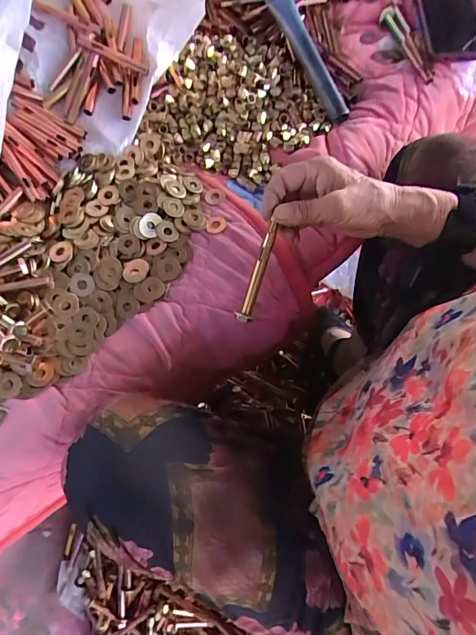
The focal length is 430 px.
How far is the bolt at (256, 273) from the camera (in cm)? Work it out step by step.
Opposite edges: (277, 224), (241, 322)
True size ≈ 10.1 cm
Size in pixels = sqrt((277 - 241)^2 + (322 - 224)^2) = 104 px
Depth = focal length * true size / size in pixels = 430 * 10.1 / 104 = 41.8 cm
